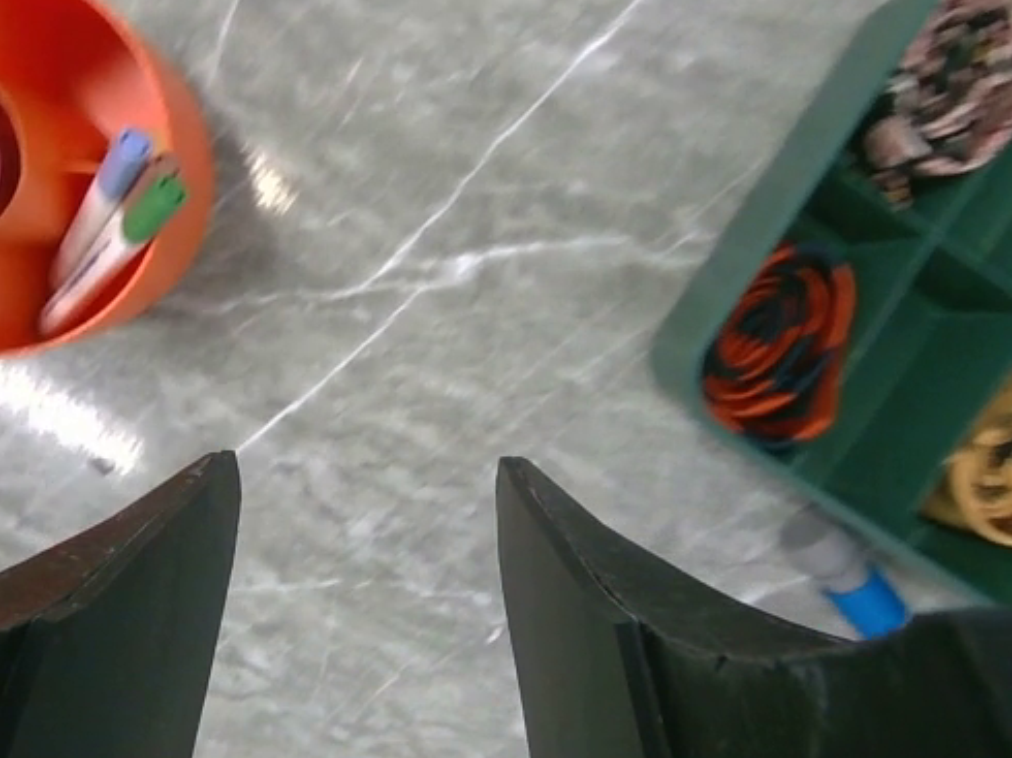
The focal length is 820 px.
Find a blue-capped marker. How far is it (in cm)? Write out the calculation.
Pixel: (818, 550)
Endpoints: (824, 594), (864, 555)
Apparent span = sqrt((864 - 824)^2 + (594 - 555)^2) = 56 px
True span ≈ 2.7 cm
Depth = focal length * true span / apparent span = 820 * 2.7 / 56 = 39.5 cm
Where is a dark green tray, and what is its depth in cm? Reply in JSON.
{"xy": [942, 267], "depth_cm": 35.3}
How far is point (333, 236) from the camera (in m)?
0.395
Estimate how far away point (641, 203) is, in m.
0.394
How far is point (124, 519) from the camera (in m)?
0.108
